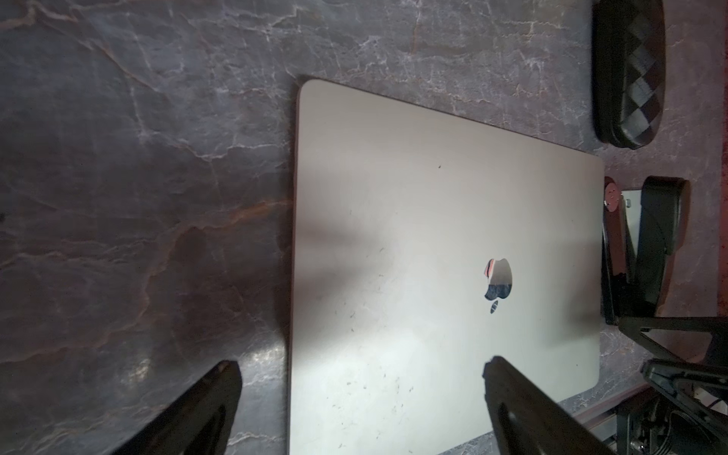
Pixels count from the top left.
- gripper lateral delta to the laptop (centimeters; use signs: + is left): -6.0
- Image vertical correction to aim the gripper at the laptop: up
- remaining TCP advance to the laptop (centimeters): 9.5
